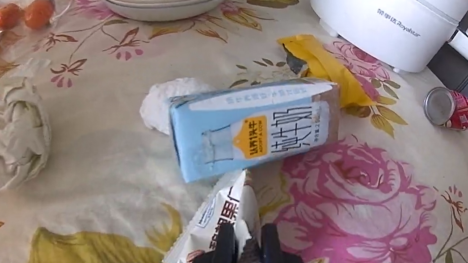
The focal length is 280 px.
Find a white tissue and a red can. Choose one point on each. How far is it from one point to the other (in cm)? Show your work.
White tissue: at (160, 103), depth: about 18.7 cm
Red can: at (453, 108), depth: about 26.3 cm
Offset in the image plane: about 31.8 cm
Depth offset = 26.3 - 18.7 = 7.6 cm
Distance = sqrt(offset in the image plane^2 + depth offset^2) = sqrt(31.8^2 + 7.6^2) = 32.7 cm
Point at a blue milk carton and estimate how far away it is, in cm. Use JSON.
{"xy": [254, 130], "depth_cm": 16.7}
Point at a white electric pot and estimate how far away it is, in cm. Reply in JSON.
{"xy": [389, 16], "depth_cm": 26.6}
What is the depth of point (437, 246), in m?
0.197
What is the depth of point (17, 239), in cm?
13.0
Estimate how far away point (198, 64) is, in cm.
24.8
